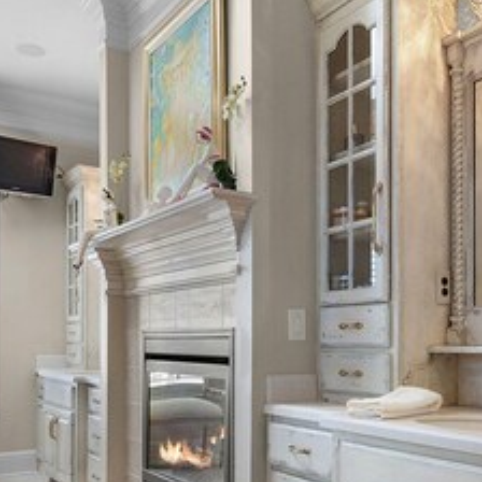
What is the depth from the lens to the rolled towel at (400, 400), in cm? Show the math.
Edges: (346, 409), (442, 397)
Real size parallel to the image plane ≈ 30.3 cm
Apparent size = √((442 − 346)² + (409 − 397)²) = 97 px
Focal length ≈ 660 px
Distance = focal length × real size ÷ apparent size = 660 × 30.3 ÷ 97 = 206.2 cm
